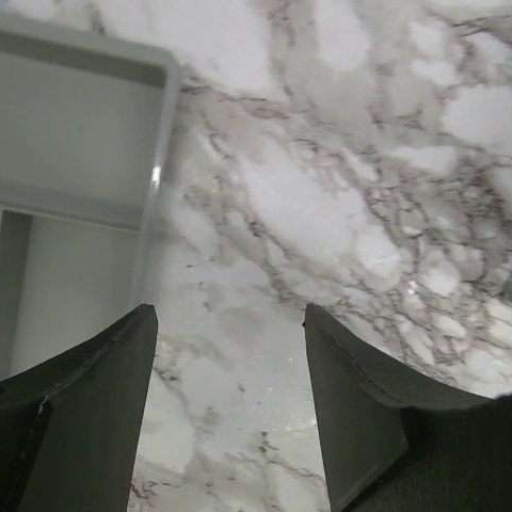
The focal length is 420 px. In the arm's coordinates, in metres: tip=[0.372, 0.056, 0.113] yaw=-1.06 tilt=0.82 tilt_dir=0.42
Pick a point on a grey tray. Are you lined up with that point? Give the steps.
Grey tray: at (38, 123)
Going straight down, the gripper lands at: (222, 283)
Error right in the picture ≈ -0.101 m
Error up in the picture ≈ 0.090 m
Picture right, in the arm's axes = (cos(yaw), sin(yaw)) = (cos(-1.06), sin(-1.06)) = (0.489, -0.872)
Picture up, in the arm's axes = (-sin(yaw), cos(yaw)) = (0.872, 0.489)
Move = error right · picture right + error up · picture up = -0.101 · (0.489, -0.872) + 0.090 · (0.872, 0.489) = (0.029, 0.132) m
New position = tip + move = (0.372, 0.056) + (0.029, 0.132) = (0.401, 0.188) m
Distance to move = √(0.029² + 0.132²) = 0.135 m
Lined up (within 0.02 m)? 0.135 ≥ 0.02, so no
